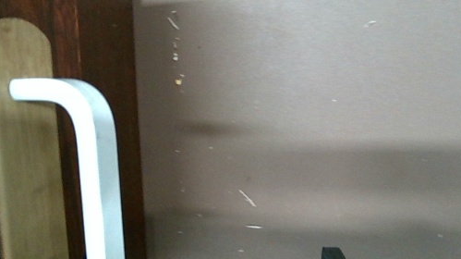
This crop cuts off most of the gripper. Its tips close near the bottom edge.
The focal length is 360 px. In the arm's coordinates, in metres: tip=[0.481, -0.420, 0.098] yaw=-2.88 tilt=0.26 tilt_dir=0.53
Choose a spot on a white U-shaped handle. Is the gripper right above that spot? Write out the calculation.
White U-shaped handle: at (80, 99)
Where the gripper would land: (260, 183)
Offset right in the image ≈ -0.031 m
Offset up in the image ≈ 0.077 m
Image right, in the arm's axes = (cos(yaw), sin(yaw)) = (cos(-2.88), sin(-2.88)) = (-0.966, -0.259)
Image up, in the arm's axes = (-sin(yaw), cos(yaw)) = (0.259, -0.966)
Move = offset right × image right + offset up × image up = -0.031 × (-0.966, -0.259) + 0.077 × (0.259, -0.966) = (0.050, -0.066) m
New position = tip + move = (0.481, -0.420) + (0.050, -0.066) = (0.531, -0.486) m
Distance to move = √(0.050² + (-0.066)²) = 0.083 m
Lined up (within 0.02 m)? 0.083 ≥ 0.02, so no
